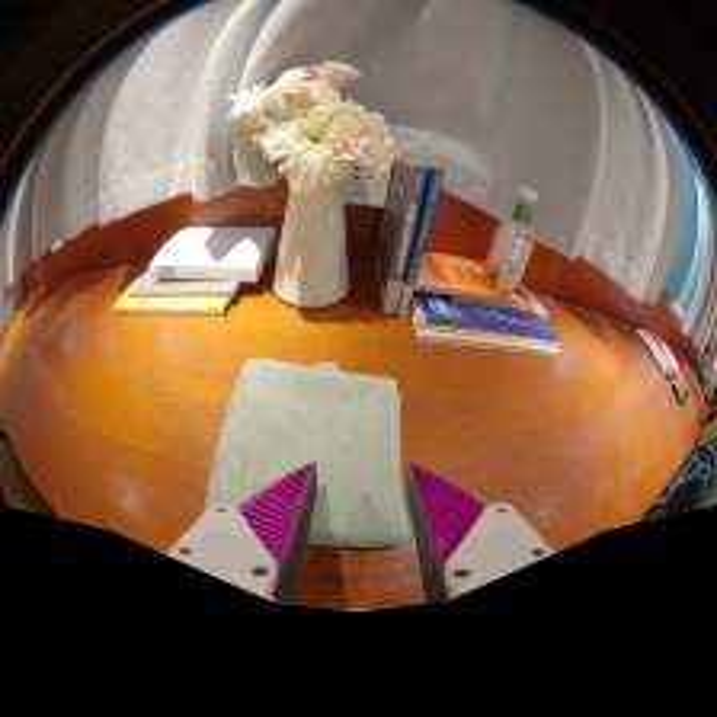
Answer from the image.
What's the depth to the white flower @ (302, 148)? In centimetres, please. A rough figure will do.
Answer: 23
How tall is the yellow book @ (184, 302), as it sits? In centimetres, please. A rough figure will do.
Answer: 2
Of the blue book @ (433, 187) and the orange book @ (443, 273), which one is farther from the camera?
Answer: orange book
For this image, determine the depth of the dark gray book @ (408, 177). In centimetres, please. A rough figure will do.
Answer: 31
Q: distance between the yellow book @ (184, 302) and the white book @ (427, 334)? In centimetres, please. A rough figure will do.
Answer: 40
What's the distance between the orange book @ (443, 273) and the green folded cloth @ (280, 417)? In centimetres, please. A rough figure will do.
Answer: 37
